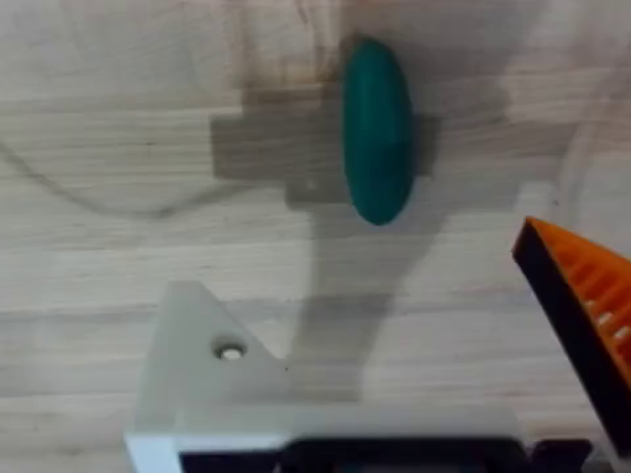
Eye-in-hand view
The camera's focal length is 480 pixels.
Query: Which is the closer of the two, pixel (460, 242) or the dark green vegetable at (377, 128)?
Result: dark green vegetable at (377, 128)
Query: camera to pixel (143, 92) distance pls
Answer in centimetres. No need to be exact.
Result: 23
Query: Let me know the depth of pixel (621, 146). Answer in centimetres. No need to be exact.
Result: 26
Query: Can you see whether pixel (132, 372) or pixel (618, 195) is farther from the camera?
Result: pixel (132, 372)
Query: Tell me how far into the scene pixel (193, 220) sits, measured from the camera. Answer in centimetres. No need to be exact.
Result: 27
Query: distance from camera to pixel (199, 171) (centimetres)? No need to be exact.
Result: 25
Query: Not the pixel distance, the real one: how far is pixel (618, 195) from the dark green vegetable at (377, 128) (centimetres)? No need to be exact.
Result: 15
